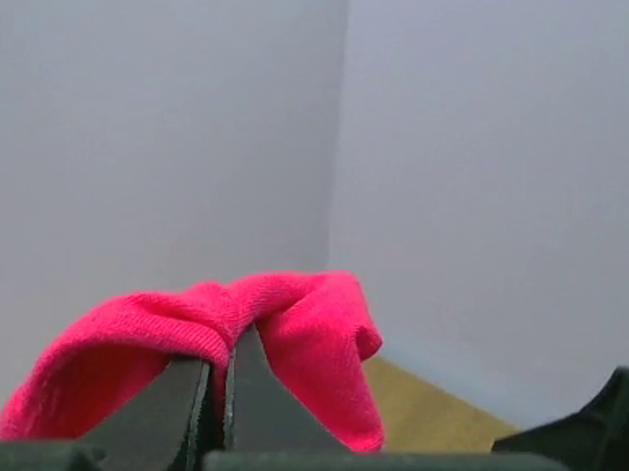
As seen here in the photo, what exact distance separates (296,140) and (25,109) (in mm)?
411

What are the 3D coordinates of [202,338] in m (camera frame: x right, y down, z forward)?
(-0.020, 0.019, 0.114)

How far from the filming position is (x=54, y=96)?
569 mm

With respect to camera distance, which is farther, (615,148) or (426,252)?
(426,252)

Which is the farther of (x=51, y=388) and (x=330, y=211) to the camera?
(x=330, y=211)

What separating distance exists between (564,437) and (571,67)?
451 mm

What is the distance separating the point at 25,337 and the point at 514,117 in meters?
0.622

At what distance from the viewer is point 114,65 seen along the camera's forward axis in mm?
611

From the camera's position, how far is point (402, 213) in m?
0.953

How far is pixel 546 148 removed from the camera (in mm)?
797

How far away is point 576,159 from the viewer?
2.569 feet

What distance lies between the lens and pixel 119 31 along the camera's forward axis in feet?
1.981

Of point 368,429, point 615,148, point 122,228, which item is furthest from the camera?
point 615,148

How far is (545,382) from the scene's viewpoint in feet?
2.983

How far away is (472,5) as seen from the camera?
0.789 metres

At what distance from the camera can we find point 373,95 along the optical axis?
91.1cm

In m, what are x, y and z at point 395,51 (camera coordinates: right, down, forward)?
(0.106, -0.245, 0.867)

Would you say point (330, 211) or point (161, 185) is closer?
point (161, 185)

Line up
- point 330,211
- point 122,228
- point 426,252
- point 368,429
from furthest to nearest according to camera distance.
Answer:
point 330,211, point 426,252, point 122,228, point 368,429

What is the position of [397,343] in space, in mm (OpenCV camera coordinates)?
(133, 176, 1050)

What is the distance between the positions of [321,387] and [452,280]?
2.704 feet

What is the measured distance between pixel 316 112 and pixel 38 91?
432 mm

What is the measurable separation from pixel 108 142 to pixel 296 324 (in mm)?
549
